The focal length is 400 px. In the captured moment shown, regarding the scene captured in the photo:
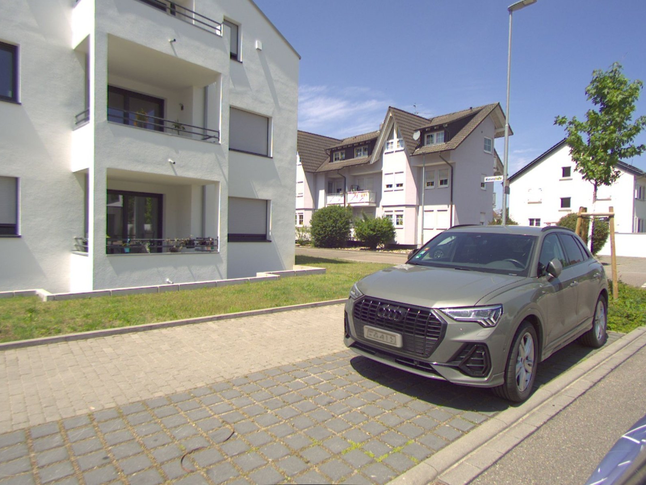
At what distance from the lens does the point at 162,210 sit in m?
12.5

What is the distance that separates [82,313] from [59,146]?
510cm

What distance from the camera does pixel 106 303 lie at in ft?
23.8

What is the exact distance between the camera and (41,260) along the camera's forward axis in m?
9.20

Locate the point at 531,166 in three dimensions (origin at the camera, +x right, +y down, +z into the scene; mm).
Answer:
(20981, -7348, 40886)

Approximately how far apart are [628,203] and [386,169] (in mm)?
21692

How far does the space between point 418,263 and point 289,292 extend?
447 centimetres

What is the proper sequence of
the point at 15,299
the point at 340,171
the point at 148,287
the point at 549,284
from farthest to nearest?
the point at 340,171 → the point at 148,287 → the point at 15,299 → the point at 549,284

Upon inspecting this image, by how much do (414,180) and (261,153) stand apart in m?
18.4

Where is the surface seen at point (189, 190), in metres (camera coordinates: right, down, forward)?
(-4.07, -1.53, 12.06)

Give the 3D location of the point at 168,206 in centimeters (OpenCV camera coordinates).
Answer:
(-487, -108, 1249)

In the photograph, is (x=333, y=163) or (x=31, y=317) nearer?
(x=31, y=317)

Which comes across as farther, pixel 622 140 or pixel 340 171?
pixel 340 171

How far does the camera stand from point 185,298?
7.94 m

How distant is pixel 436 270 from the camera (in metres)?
4.23

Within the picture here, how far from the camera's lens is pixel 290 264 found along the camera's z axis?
15000mm

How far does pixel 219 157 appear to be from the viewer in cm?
1090

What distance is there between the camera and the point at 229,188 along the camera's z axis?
12.9 m

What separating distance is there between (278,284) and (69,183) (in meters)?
5.59

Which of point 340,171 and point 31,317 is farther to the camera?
point 340,171

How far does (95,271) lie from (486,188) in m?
28.6

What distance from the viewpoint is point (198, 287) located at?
950cm

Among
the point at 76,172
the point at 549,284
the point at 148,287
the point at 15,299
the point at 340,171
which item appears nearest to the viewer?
the point at 549,284
